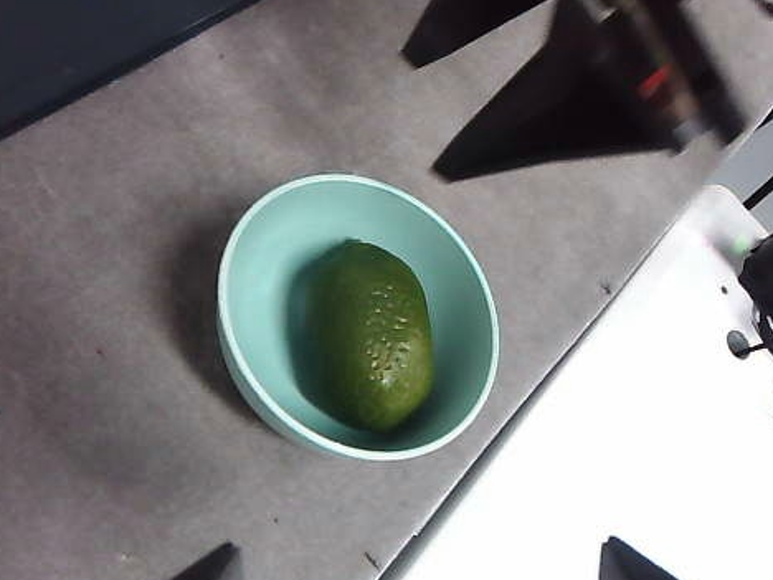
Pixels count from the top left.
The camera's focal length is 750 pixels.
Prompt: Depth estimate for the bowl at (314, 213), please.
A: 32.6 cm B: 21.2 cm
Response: A

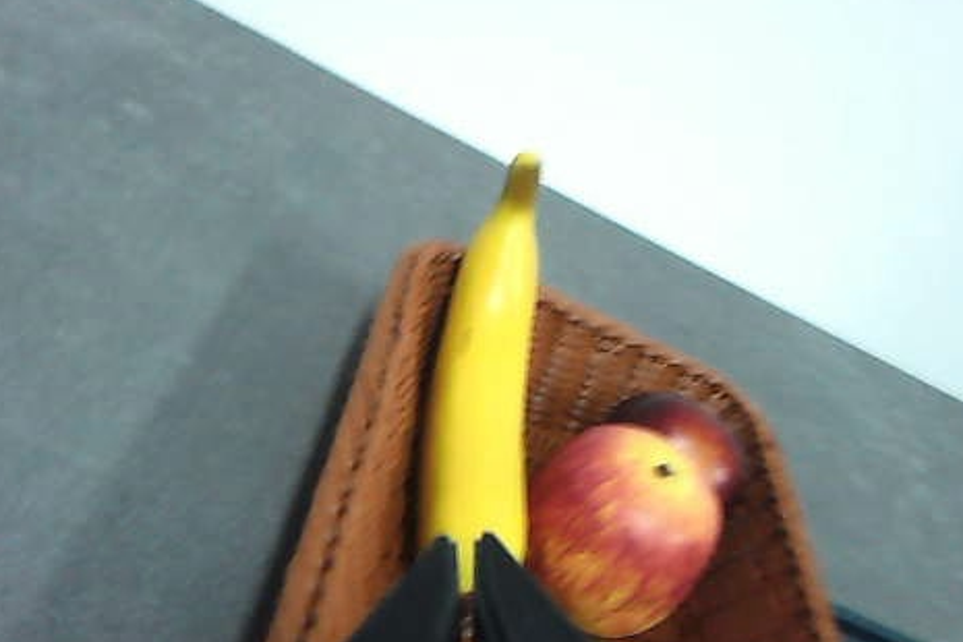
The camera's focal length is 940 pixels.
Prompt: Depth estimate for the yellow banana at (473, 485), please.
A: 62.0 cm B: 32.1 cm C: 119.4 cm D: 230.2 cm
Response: B

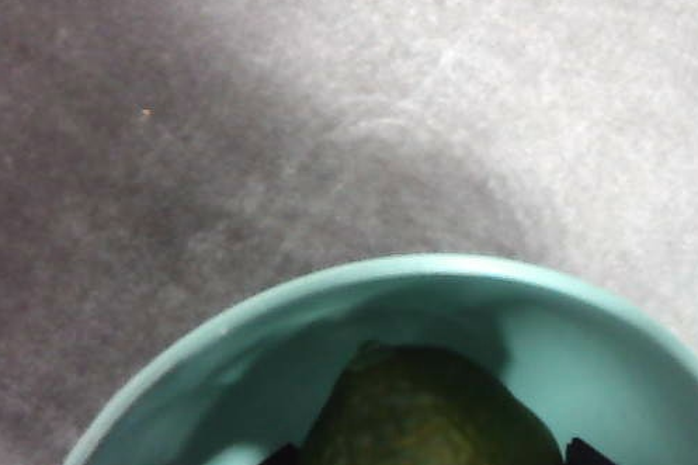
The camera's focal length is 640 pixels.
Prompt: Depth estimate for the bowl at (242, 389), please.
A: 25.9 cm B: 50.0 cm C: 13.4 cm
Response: C

